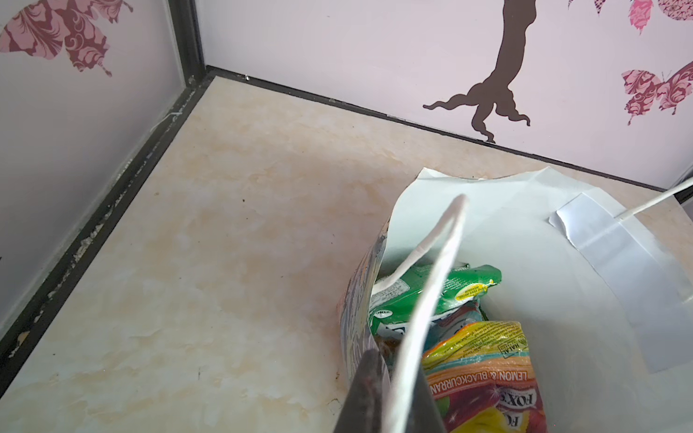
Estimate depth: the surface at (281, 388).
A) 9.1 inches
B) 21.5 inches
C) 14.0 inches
C
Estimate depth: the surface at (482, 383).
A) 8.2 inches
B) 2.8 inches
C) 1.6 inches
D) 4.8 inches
A
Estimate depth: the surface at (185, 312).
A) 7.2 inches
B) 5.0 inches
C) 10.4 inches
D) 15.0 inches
D
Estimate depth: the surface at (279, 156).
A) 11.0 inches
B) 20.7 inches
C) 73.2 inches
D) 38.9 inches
B
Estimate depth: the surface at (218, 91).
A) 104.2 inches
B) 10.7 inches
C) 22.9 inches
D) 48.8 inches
C
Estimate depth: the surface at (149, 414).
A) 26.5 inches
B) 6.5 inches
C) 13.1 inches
C
